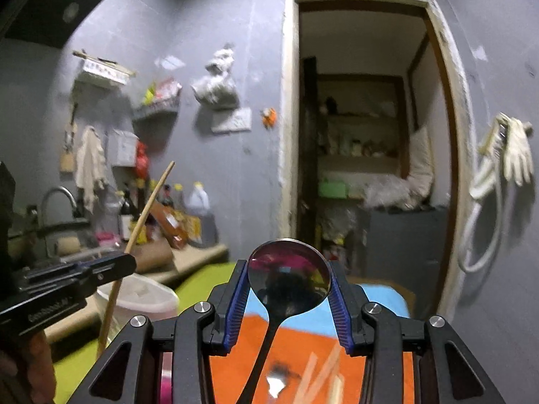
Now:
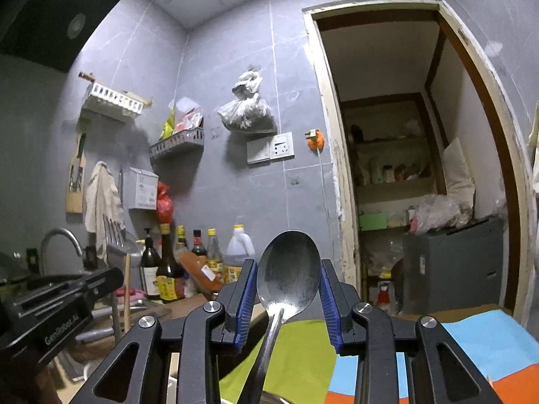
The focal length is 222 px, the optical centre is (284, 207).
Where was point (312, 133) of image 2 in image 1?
[266, 112]
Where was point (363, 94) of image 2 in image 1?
[345, 70]
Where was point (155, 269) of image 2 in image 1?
[130, 217]
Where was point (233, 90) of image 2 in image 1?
[206, 67]
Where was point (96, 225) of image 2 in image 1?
[84, 181]
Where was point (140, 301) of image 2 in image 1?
[117, 244]
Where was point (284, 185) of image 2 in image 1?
[238, 153]
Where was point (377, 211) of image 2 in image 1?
[339, 180]
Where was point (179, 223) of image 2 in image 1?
[152, 177]
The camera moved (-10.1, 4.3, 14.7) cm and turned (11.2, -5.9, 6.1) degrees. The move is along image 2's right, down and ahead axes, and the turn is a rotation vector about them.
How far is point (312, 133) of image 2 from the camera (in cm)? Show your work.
Same point in image 1: (266, 112)
Lens distortion: too large to triangulate
Estimated depth ≈ 66.9 cm
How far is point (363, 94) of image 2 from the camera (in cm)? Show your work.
Same point in image 1: (345, 70)
Lens distortion: too large to triangulate
Estimated depth ≈ 184.4 cm
